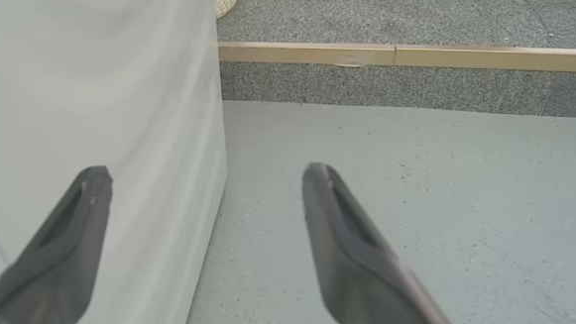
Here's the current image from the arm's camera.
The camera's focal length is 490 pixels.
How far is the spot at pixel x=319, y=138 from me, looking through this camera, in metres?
Its depth is about 0.850 m.

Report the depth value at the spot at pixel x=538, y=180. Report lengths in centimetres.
78.3 cm, roughly.

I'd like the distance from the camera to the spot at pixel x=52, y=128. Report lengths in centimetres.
It's 24.2 cm away.

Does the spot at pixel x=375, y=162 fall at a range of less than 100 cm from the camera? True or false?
true

